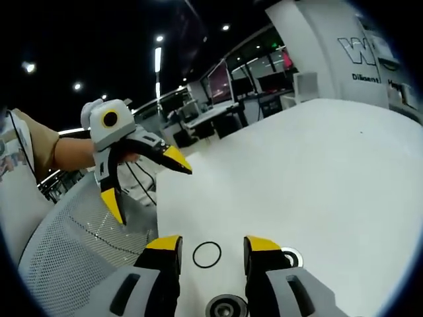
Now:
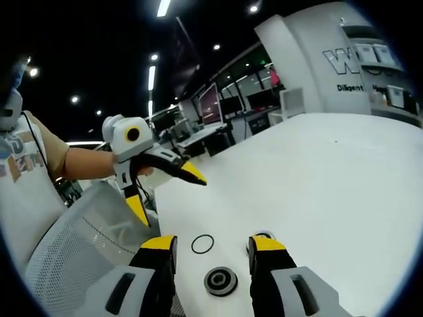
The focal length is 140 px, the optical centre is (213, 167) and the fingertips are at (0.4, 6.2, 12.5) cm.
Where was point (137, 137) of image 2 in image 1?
[115, 121]
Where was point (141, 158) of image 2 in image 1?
[123, 144]
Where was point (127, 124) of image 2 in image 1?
[104, 108]
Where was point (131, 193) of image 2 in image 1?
[107, 186]
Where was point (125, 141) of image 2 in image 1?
[102, 127]
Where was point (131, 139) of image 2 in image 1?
[108, 124]
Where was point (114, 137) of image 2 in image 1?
[90, 124]
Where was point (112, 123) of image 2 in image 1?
[90, 108]
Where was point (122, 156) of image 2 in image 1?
[101, 144]
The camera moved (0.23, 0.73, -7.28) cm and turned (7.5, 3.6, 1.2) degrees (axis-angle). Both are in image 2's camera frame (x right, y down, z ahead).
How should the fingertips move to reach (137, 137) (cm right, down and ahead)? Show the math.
In image 1: (115, 121)
Lens distortion: too large to triangulate
Depth by eye ~ 20.9 cm
Right of the camera ~ -13.0 cm
Down from the camera ~ -5.2 cm
From the fingertips = (right, down, depth) - fingertips = (-13.0, -5.2, 20.9) - (0.4, 6.2, 12.5) = (-13.4, -11.4, 8.4) cm
Would closing now pinch that exact spot? no
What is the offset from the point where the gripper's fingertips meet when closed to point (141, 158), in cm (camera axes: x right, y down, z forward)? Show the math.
In image 1: (123, 144)
Lens distortion: too large to triangulate
Depth by eye ~ 23.5 cm
Right of the camera ~ -13.2 cm
Down from the camera ~ -1.8 cm
From the fingertips = (right, down, depth) - fingertips = (-13.2, -1.8, 23.5) - (0.4, 6.2, 12.5) = (-13.6, -8.0, 11.0) cm
Would closing now pinch that exact spot? no
